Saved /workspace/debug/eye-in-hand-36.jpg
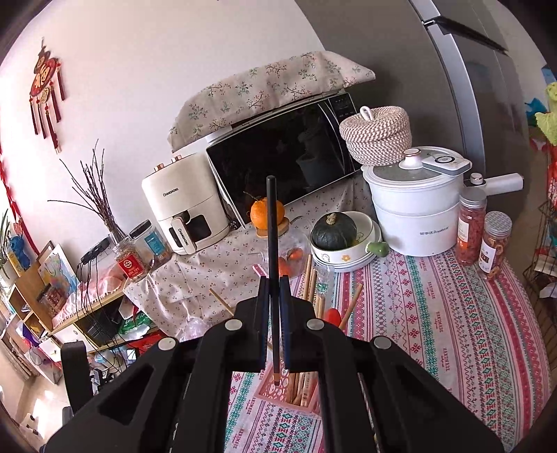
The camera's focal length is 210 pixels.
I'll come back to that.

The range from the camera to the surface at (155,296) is 66.3 centimetres.
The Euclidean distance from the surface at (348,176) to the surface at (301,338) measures 67.8 centimetres.
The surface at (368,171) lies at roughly 42.0 centimetres from the camera.
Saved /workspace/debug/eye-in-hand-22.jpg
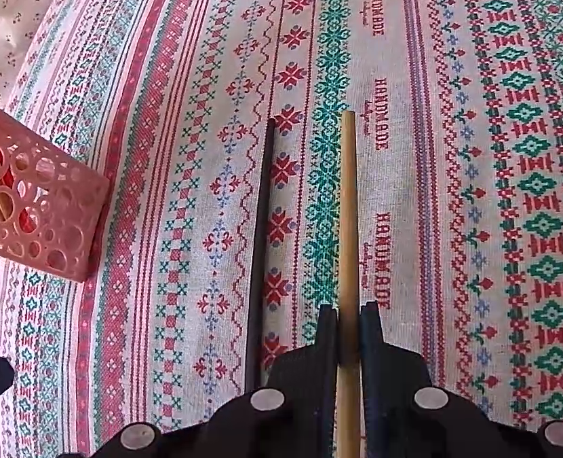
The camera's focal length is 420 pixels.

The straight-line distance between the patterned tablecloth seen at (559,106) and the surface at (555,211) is 5.1 centimetres.
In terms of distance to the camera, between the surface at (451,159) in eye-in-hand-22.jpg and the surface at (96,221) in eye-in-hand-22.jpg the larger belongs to the surface at (96,221) in eye-in-hand-22.jpg.
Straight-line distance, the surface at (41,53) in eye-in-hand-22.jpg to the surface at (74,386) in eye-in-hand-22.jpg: 33.6 centimetres.
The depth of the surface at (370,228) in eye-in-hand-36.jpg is 43.4 centimetres.
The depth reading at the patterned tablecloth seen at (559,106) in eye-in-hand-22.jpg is 15.0 centimetres.
